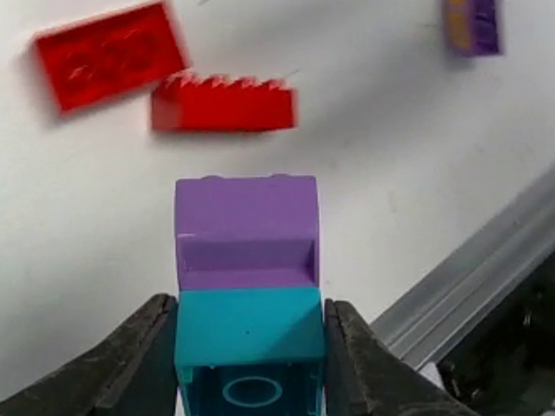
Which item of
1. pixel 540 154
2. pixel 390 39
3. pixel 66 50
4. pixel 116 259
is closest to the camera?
pixel 66 50

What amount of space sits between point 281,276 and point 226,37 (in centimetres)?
21.6

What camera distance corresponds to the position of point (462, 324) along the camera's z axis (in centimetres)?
44.6

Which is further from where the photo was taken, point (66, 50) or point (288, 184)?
point (66, 50)

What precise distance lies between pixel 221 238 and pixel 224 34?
0.697 feet

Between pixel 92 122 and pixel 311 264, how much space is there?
181 mm

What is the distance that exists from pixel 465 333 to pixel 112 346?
0.377 metres

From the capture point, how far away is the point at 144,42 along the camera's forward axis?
0.948ft

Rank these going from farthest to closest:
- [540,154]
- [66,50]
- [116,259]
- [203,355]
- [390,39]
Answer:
[540,154]
[390,39]
[116,259]
[66,50]
[203,355]

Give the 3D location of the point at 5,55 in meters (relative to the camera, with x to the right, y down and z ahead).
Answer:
(-0.112, -0.063, 0.273)

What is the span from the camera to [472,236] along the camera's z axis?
45.4 cm

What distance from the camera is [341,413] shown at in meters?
0.098

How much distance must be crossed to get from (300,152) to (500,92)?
184mm

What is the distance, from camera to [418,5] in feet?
1.361

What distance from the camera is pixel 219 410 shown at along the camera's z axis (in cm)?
14.8

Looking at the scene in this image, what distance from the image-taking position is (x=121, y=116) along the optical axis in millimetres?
303

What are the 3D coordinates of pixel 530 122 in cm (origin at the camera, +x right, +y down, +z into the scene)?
(18.8, -6.3, 48.9)

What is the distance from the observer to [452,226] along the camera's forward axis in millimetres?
440

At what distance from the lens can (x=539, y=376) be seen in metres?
0.487

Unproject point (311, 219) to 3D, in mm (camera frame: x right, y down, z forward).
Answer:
(8, 3, 145)

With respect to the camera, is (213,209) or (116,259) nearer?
(213,209)

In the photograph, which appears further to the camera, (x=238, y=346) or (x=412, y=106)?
(x=412, y=106)

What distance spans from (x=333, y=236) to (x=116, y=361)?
11.21 inches
